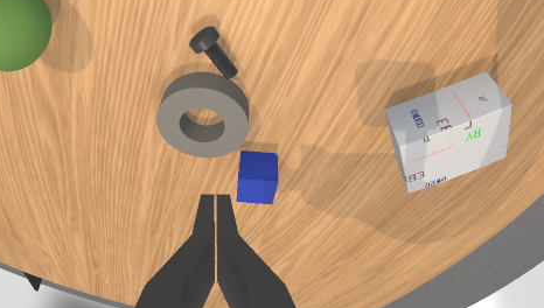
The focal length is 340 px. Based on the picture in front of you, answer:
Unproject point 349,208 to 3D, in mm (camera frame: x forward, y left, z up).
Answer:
(336, -80, -55)

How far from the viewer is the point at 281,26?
0.196 m

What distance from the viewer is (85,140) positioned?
0.855ft

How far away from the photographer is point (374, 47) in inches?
8.16

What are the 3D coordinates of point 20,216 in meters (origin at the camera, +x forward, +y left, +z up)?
(0.363, 0.340, -0.093)

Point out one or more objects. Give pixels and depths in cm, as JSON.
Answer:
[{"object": "bolt", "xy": [209, 45], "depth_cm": 18.4}, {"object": "block", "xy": [257, 177], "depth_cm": 25.5}, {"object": "ball", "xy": [9, 27], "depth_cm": 13.1}, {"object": "box", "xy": [450, 131], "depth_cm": 20.7}]

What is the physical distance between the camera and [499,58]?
211mm

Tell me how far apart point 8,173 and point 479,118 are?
45.0 cm

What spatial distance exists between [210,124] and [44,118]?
0.486 feet

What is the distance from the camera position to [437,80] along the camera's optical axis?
22.7 cm

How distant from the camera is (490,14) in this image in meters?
0.186

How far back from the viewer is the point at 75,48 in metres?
0.196

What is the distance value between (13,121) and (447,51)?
14.36 inches

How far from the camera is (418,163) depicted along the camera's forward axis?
0.229 m
